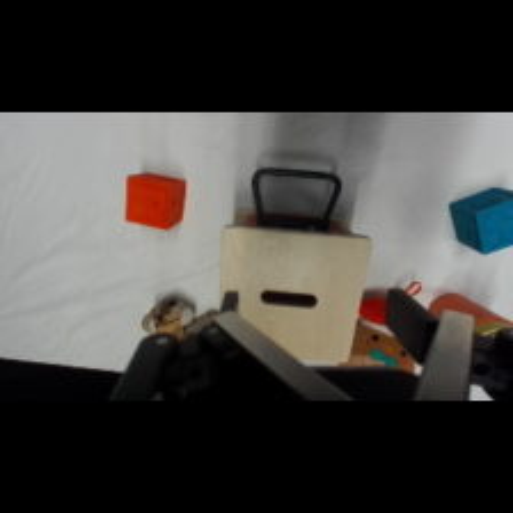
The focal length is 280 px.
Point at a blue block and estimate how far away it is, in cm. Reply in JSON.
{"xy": [484, 221], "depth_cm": 32.5}
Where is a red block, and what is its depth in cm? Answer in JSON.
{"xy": [152, 200], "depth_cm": 34.2}
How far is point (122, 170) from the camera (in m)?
0.381
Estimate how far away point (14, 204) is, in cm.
40.9
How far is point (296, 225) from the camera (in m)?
0.322
